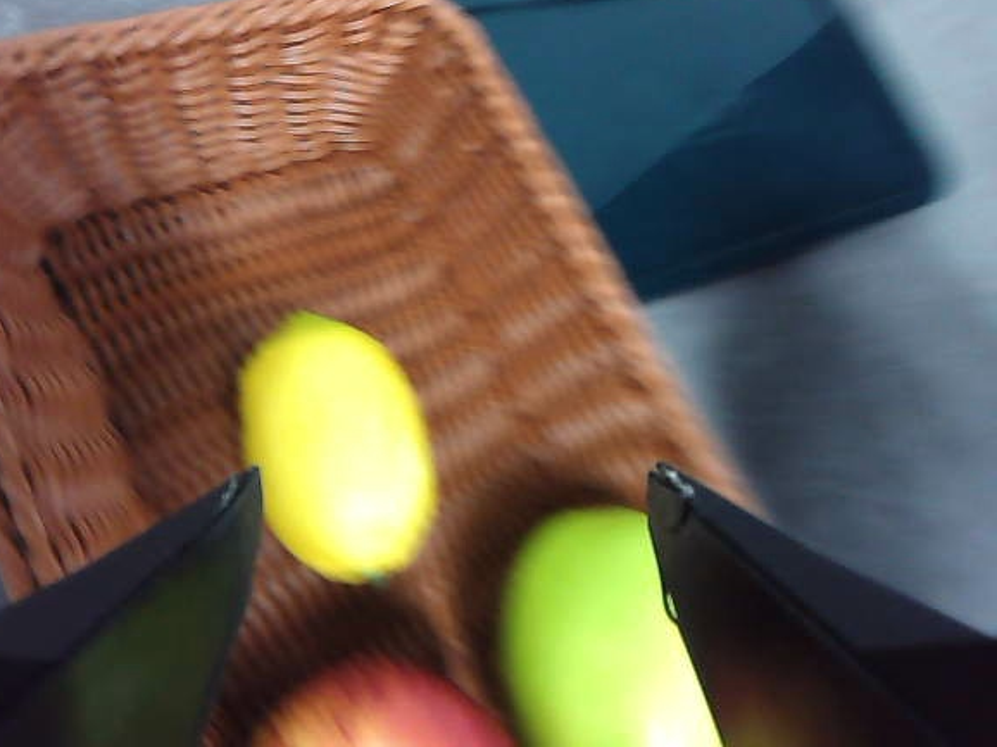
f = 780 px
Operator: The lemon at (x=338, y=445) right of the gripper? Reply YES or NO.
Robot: NO
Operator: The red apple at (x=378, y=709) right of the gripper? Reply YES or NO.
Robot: NO
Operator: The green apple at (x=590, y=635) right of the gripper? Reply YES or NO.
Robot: YES
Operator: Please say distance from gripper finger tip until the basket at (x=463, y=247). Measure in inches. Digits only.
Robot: 7.1
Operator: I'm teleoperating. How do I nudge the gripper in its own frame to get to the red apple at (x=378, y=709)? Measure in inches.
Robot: 0.8 left, 3.1 down and 1.2 forward
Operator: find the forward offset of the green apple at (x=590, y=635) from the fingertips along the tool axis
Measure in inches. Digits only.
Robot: 2.1
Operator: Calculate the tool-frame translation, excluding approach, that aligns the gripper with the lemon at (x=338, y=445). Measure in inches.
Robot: 1.3 left and 1.4 down
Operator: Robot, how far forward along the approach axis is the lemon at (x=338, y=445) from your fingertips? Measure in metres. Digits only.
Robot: 0.081
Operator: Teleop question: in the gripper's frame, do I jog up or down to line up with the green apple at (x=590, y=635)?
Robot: down
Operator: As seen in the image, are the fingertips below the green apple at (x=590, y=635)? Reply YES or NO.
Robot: NO
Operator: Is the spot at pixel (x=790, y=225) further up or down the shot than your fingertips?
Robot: up
